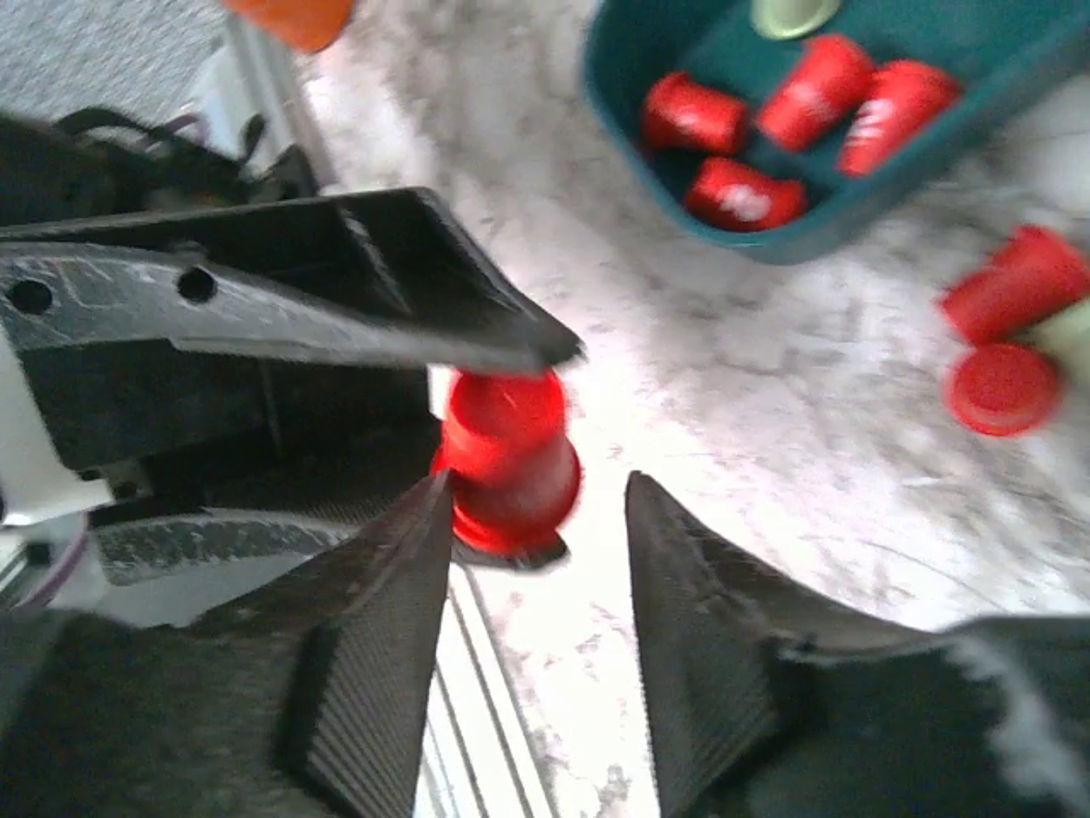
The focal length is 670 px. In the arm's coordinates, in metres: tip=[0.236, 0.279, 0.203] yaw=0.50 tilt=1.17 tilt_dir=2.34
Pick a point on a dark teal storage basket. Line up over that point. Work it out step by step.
Dark teal storage basket: pixel (940, 29)
Where the gripper would land: (523, 493)
Offset right in the picture ≈ 0.097 m
Offset up in the picture ≈ 0.209 m
Picture right, in the arm's axes = (cos(yaw), sin(yaw)) = (cos(0.50), sin(0.50)) = (0.878, 0.479)
Picture up, in the arm's axes = (-sin(yaw), cos(yaw)) = (-0.479, 0.878)
Move = offset right · picture right + offset up · picture up = 0.097 · (0.878, 0.479) + 0.209 · (-0.479, 0.878) = (-0.015, 0.230) m
Target = tip + move = (0.236, 0.279) + (-0.015, 0.230) = (0.221, 0.509) m
Distance to move = √((-0.015)² + 0.230²) = 0.230 m
Lined up before the move (within 0.02 m)? 0.230 ≥ 0.02, so no
